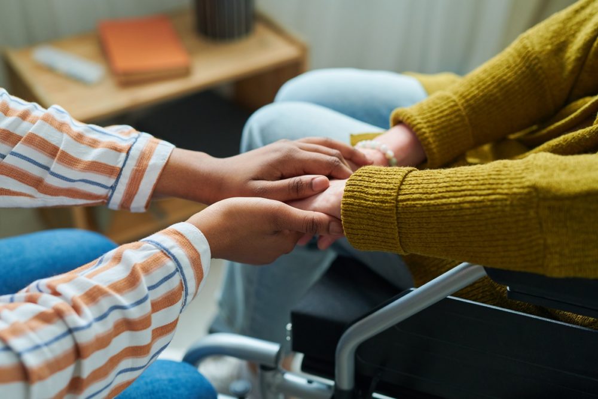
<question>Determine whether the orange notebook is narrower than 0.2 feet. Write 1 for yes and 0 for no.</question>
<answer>0</answer>
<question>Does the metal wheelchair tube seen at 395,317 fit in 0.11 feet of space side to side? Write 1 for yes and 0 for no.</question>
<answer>1</answer>
